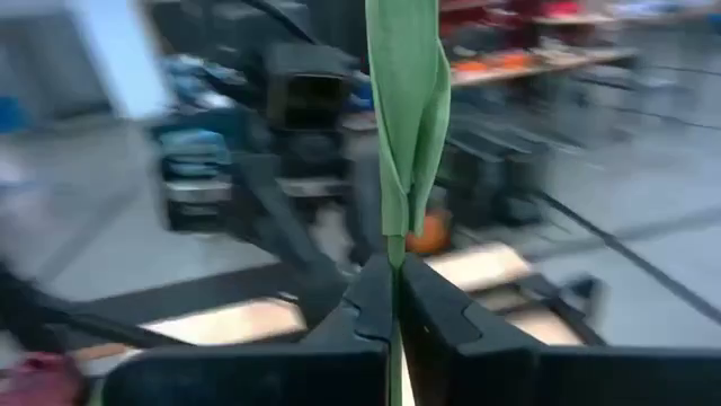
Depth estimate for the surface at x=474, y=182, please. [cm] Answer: I'd estimate 212.1 centimeters.
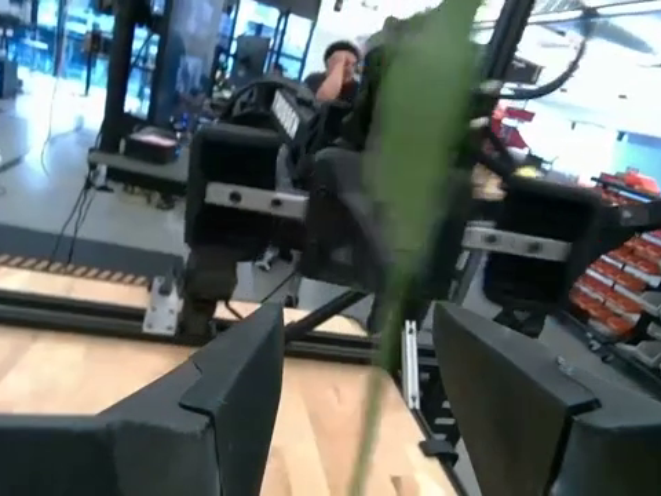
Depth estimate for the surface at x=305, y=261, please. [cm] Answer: I'd estimate 20.4 centimeters.
